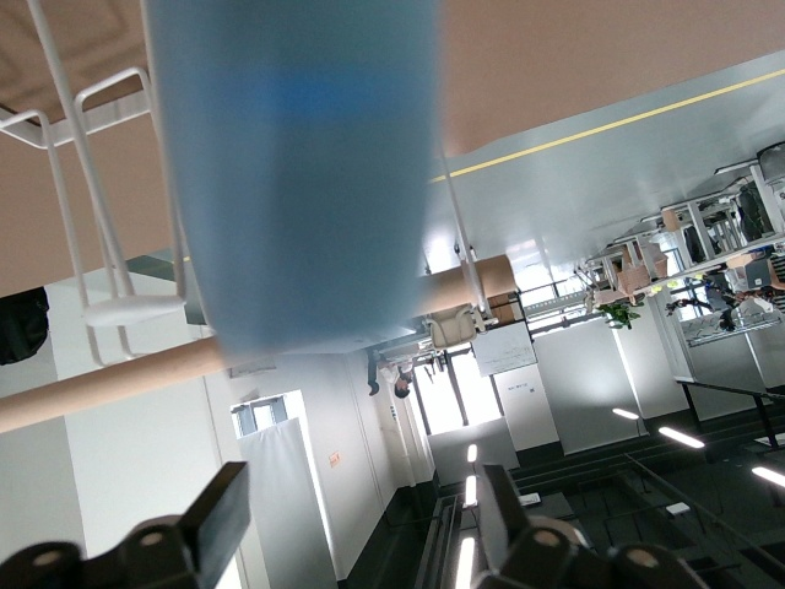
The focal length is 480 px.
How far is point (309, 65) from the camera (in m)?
0.121
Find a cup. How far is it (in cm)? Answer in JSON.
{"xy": [294, 171], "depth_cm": 12.7}
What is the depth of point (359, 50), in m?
0.127
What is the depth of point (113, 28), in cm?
22.0
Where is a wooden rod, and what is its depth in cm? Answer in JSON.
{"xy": [98, 382], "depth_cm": 18.1}
